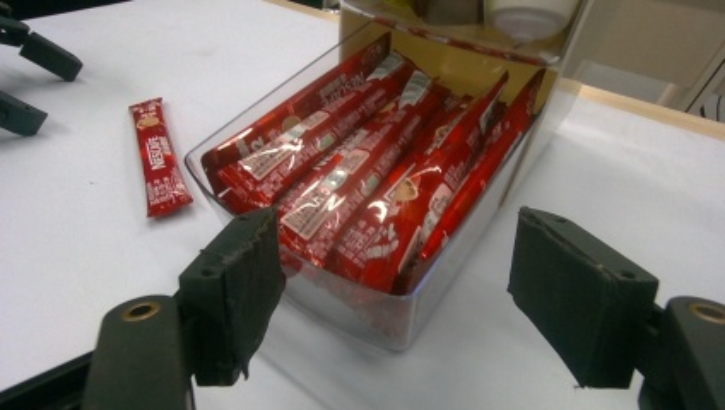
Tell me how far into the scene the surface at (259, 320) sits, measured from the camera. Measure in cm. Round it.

Estimated at 8 centimetres.

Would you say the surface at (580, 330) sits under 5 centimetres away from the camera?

no

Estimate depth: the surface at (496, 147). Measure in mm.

About 169 millimetres.

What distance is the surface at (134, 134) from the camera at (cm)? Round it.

The surface at (134, 134) sits about 28 centimetres away.

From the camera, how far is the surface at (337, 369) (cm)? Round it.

Approximately 16 centimetres.

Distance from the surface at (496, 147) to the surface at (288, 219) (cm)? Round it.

The distance is about 10 centimetres.

